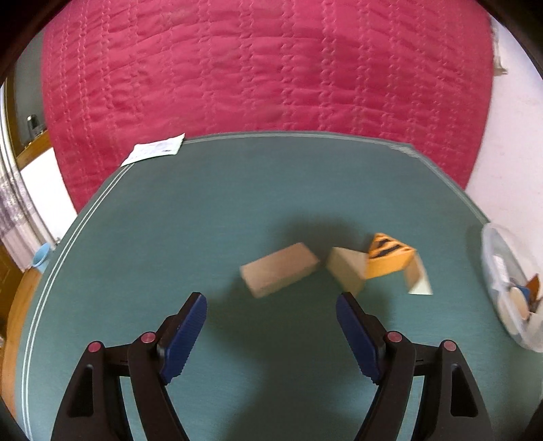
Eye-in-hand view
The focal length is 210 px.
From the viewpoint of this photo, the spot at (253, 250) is 193 mm away.
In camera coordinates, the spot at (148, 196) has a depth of 258 mm.
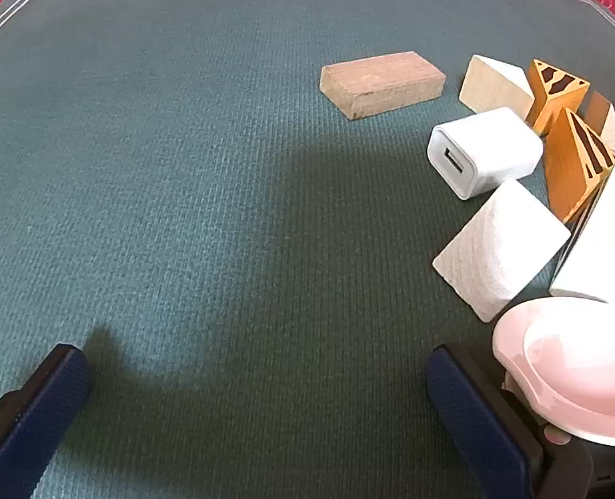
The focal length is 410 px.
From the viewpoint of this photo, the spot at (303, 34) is 216 mm away.
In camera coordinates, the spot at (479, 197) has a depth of 154 mm.
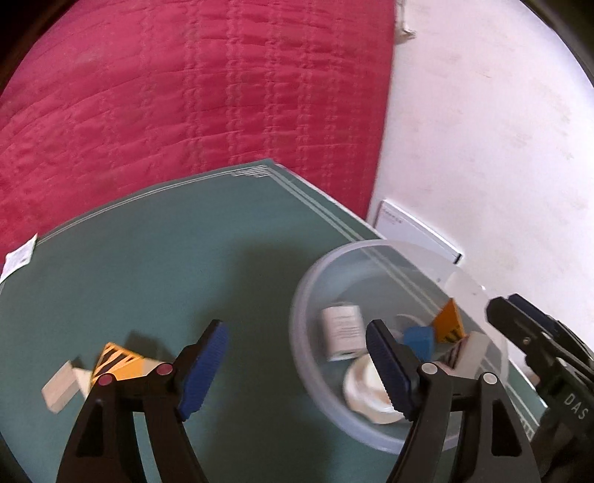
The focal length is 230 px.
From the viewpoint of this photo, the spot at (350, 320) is 164 mm away.
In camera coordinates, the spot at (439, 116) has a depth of 495 mm.
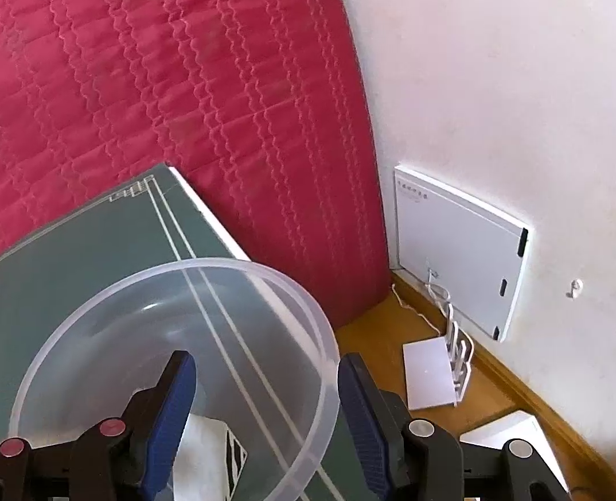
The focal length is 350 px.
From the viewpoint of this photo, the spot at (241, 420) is 179 mm away.
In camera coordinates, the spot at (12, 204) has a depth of 465 mm.
